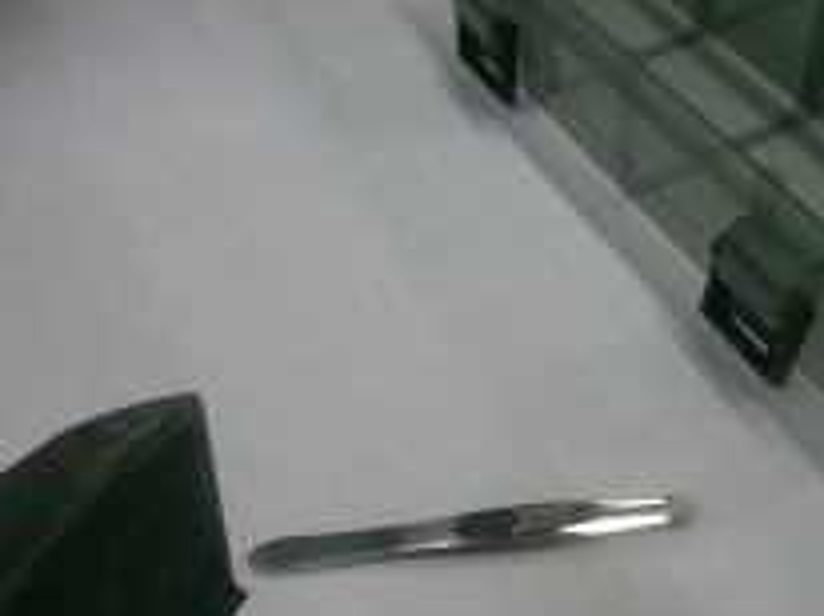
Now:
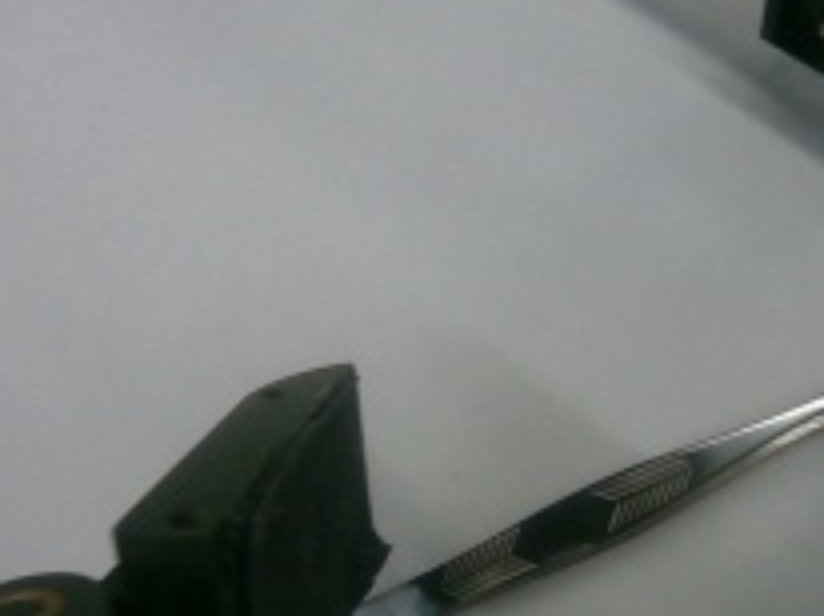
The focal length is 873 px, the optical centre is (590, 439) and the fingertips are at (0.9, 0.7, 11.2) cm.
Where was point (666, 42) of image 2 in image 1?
[650, 300]
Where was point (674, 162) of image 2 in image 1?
[628, 360]
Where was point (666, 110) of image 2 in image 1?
[634, 333]
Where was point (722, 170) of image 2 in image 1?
[654, 373]
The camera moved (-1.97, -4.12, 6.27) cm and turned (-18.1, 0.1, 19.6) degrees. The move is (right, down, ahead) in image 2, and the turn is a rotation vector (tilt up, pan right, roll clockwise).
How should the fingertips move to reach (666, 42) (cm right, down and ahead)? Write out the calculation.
Match in image 1: (650, 300)
Lens distortion: small
Without the rotation = (650, 300) rotated by (18.1, -0.1, -19.6) degrees = (549, -17)
Parallax in x = 549 - 666 = -117 px
Pixels from centre = 549 - 590 = -41 px
Depth = (focal length * move right - pixels from centre * move ahead) / parallax = (873 * (-1.97) - (-41) * 6.27) / (-117) = (-1719.81 - (-257.07)) / (-117) = -1462.74 / (-117) = 12.5 cm
Right of the camera = (x - centre x) * depth / focal length = (666 - 590) * 12.5 / 873 = 1.1 cm
Down from the camera = (y - centre y) * depth / focal length = (42 - 439) * 12.5 / 873 = -5.7 cm
Offset = (right, down, depth) - fingertips = (1.1, -5.7, 12.5) - (0.9, 0.7, 11.2) = (0.2, -6.4, 1.3) cm
Between the fingers? no
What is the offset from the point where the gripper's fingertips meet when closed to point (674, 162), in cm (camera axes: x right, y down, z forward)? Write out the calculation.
Match in image 1: (628, 360)
Lens distortion: small
Without the rotation = (628, 360) rotated by (18.1, -0.1, -19.6) degrees = (549, 60)
Parallax in x = 549 - 674 = -125 px
Pixels from centre = 549 - 590 = -41 px
Depth = (focal length * move right - pixels from centre * move ahead) / parallax = (873 * (-1.97) - (-41) * 6.27) / (-125) = (-1719.81 - (-257.07)) / (-125) = -1462.74 / (-125) = 11.7 cm
Right of the camera = (x - centre x) * depth / focal length = (674 - 590) * 11.7 / 873 = 1.1 cm
Down from the camera = (y - centre y) * depth / focal length = (162 - 439) * 11.7 / 873 = -3.7 cm
Offset = (right, down, depth) - fingertips = (1.1, -3.7, 11.7) - (0.9, 0.7, 11.2) = (0.2, -4.4, 0.5) cm
Between the fingers? no
